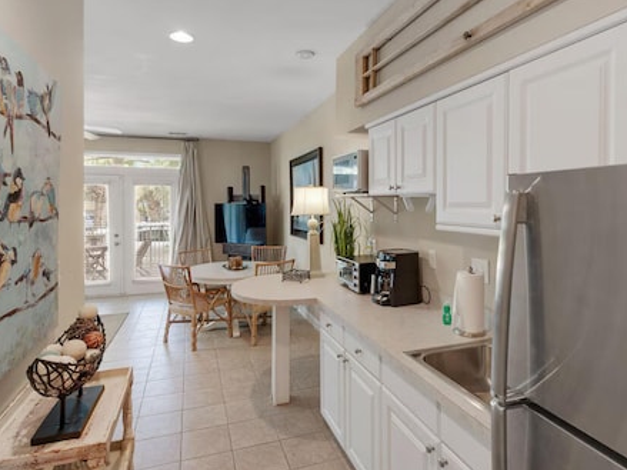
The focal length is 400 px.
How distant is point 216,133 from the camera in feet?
20.3

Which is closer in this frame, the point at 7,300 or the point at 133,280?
the point at 7,300

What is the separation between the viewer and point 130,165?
21.9ft

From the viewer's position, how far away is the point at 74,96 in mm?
2064

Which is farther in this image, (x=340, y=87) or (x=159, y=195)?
(x=159, y=195)

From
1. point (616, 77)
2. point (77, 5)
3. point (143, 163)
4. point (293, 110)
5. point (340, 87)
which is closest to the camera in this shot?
point (616, 77)

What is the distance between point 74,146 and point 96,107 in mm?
3001

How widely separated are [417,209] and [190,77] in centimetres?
235

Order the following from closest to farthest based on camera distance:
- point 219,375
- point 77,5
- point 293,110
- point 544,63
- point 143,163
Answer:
point 544,63
point 77,5
point 219,375
point 293,110
point 143,163

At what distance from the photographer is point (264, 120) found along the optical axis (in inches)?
207

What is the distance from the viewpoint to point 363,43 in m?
2.57

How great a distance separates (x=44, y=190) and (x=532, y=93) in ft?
5.97

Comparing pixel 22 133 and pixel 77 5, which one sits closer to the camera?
pixel 22 133

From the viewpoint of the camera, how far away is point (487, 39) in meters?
1.50

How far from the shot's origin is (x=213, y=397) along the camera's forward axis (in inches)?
129

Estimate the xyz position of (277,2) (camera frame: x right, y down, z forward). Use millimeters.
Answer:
(-198, -1316, 2199)

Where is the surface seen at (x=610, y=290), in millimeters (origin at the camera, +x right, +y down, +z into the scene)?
(497, 92, 655)

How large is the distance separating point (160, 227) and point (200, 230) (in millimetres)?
747

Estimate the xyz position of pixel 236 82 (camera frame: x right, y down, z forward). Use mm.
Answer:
(-692, -1396, 3612)

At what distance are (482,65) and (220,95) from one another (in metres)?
3.06

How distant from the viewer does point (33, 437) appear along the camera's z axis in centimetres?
126

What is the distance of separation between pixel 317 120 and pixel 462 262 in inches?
117

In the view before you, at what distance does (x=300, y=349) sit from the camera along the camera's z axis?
421 cm
